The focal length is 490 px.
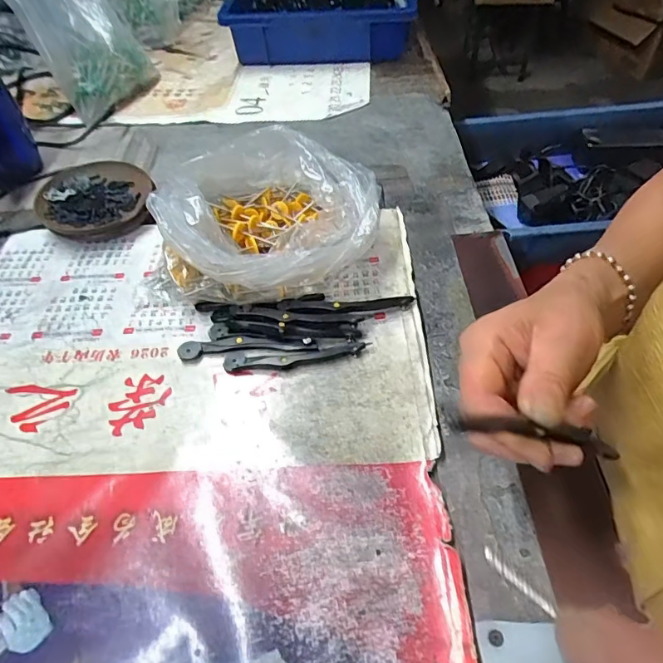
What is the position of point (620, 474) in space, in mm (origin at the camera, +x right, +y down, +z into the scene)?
(153, 76, 258)

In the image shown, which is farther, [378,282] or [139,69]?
[139,69]

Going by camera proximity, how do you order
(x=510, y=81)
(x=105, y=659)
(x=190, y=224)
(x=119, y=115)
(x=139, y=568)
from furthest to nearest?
1. (x=510, y=81)
2. (x=119, y=115)
3. (x=190, y=224)
4. (x=139, y=568)
5. (x=105, y=659)

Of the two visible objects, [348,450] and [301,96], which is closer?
[348,450]

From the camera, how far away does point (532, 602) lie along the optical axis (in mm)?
270

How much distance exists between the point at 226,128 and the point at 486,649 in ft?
2.024

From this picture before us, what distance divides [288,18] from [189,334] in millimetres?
533

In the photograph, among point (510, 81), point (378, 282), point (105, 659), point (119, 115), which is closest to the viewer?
point (105, 659)

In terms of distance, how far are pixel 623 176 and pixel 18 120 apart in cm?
80.1

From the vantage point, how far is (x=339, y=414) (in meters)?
0.354

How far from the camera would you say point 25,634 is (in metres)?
0.277

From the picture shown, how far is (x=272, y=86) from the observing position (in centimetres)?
69.7

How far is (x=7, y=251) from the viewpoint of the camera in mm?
496

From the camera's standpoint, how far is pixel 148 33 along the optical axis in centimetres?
80.6

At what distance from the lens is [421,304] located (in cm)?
41.3

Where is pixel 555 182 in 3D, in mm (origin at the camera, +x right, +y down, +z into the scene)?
(331, -220, 717)

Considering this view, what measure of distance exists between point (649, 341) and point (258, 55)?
2.196 feet

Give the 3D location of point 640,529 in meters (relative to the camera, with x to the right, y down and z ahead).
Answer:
(0.155, 0.099, 0.243)

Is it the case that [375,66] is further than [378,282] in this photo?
Yes

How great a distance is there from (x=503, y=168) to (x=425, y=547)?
0.671 metres

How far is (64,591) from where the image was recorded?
0.291 meters

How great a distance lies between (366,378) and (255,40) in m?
0.570

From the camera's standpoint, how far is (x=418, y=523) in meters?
0.301
